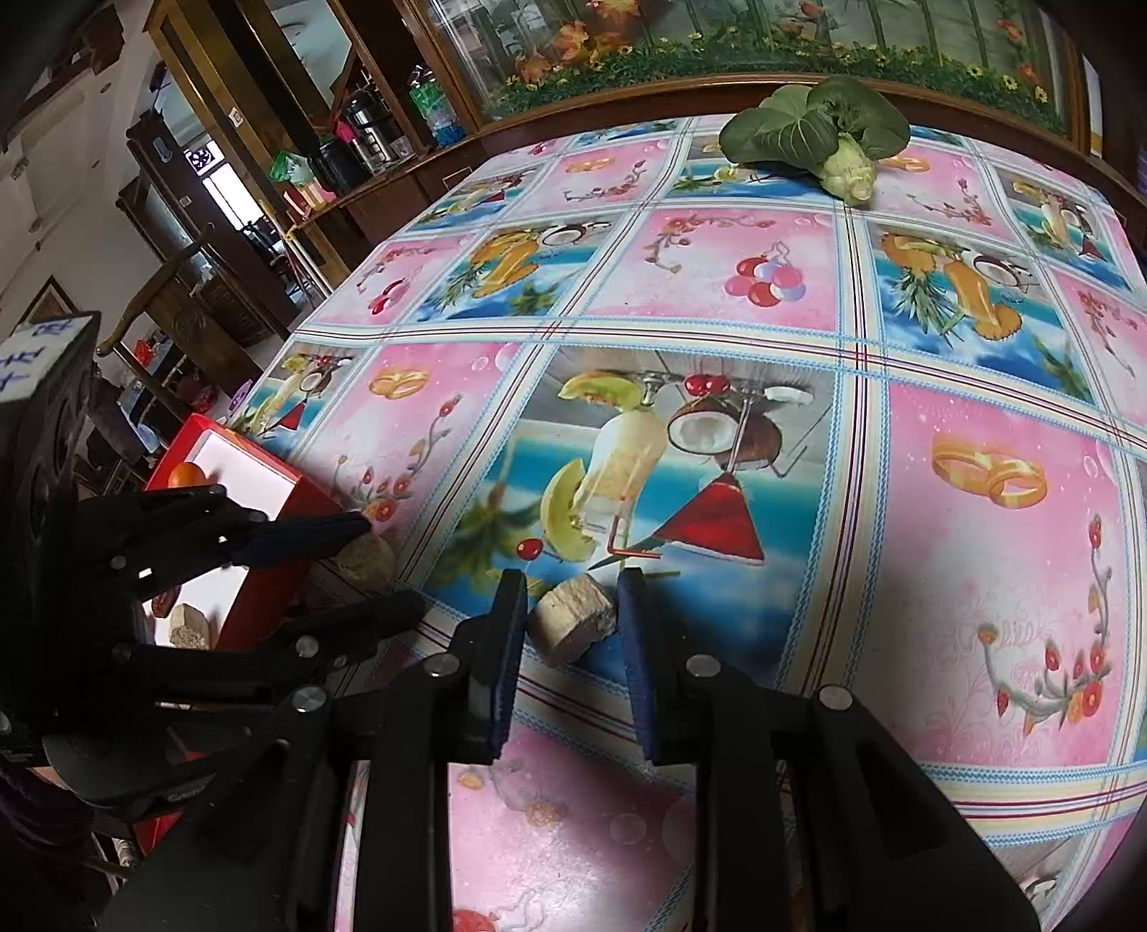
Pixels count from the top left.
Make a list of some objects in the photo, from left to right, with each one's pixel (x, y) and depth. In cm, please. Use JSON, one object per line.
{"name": "black kettle", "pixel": [335, 165], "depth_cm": 116.5}
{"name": "silver thermos", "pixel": [381, 145], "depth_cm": 125.5}

